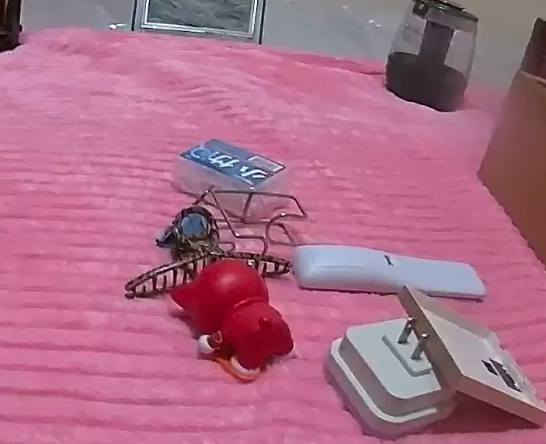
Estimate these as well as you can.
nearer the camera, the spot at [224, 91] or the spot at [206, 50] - the spot at [224, 91]
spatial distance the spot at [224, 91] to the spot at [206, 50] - 188 millimeters
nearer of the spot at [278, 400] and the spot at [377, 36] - the spot at [278, 400]
